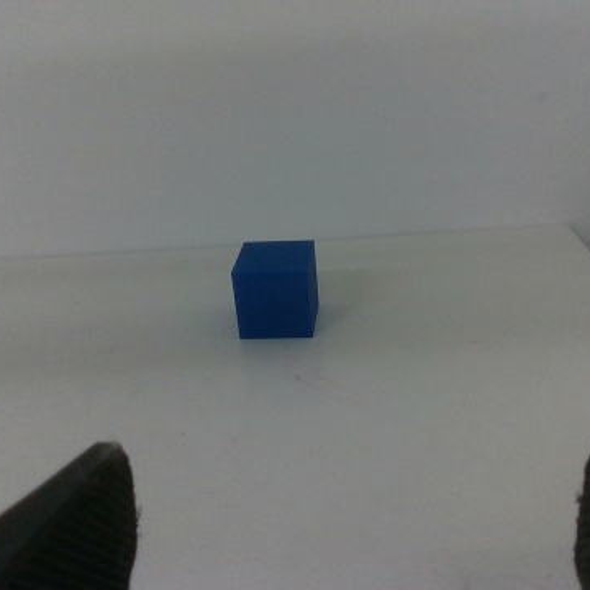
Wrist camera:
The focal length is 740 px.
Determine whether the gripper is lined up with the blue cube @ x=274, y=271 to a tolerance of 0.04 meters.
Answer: No
